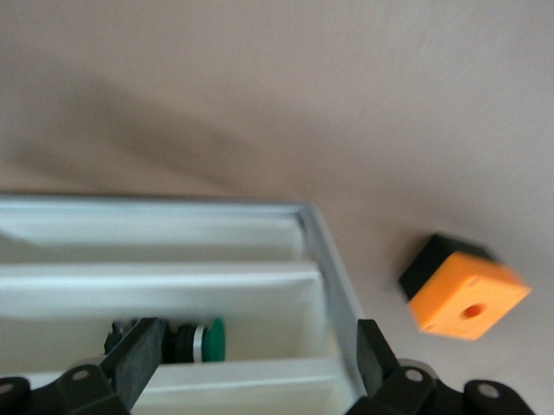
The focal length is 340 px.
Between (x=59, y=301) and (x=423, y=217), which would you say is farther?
(x=423, y=217)

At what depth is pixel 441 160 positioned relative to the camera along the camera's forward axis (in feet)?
0.949

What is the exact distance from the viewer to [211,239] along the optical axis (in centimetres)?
28.9

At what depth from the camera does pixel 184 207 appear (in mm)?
273

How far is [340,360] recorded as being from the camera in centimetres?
18.4

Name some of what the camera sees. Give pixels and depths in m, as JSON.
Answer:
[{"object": "green-capped button", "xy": [195, 339], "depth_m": 0.225}, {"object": "drawer", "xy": [260, 380], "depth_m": 0.167}]

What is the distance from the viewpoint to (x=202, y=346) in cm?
22.4

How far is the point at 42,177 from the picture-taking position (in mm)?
262

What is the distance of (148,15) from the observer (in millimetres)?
207

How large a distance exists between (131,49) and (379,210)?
238mm

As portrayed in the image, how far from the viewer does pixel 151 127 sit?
248 mm

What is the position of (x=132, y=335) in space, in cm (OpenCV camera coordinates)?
(-5.8, 4.9, 13.1)

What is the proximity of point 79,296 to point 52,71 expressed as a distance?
0.149m

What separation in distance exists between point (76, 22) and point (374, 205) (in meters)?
0.262

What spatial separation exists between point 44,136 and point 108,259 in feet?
0.358

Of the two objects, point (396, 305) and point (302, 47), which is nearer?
point (302, 47)

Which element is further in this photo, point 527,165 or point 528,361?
point 528,361

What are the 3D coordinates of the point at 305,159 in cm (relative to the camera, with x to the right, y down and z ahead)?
(2.1, -4.2, 27.6)
